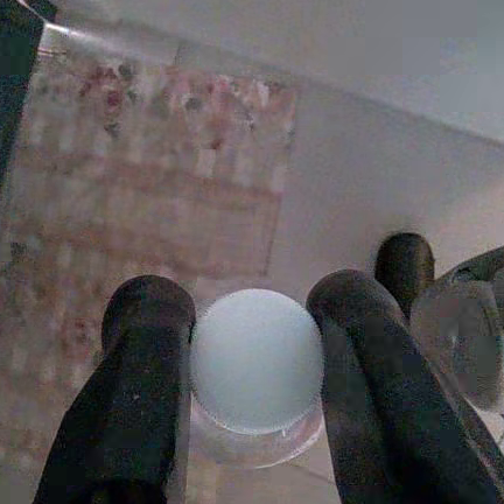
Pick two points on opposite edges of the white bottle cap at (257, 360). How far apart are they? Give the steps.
Actual size ~ 2.7 cm
Opposite edges: (257, 289), (257, 434)
Size in pixels = 434 - 289 = 145 px
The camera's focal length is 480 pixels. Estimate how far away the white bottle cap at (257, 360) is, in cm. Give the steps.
Distance from the camera = focal length * actual size / size in pixels = 480 * 2.7 / 145 = 8.9 cm
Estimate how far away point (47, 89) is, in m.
0.675
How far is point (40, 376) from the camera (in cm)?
72.2
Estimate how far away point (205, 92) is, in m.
0.640
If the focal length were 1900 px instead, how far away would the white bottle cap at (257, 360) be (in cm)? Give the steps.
Distance from the camera = focal length * actual size / size in pixels = 1900 * 2.7 / 145 = 35.4 cm
